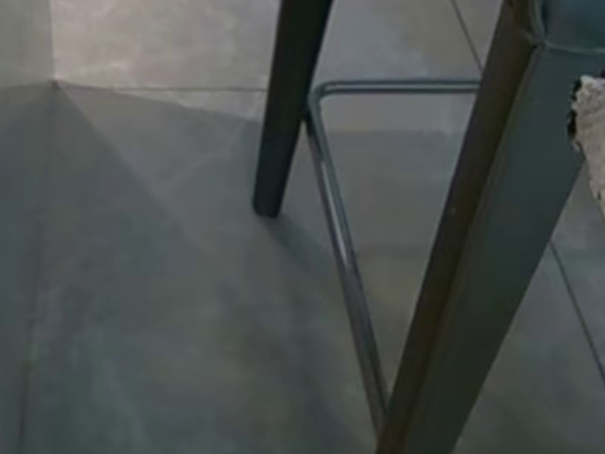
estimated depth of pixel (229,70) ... 1176 millimetres
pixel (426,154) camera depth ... 1118 millimetres
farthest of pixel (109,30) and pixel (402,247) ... Pixel (109,30)
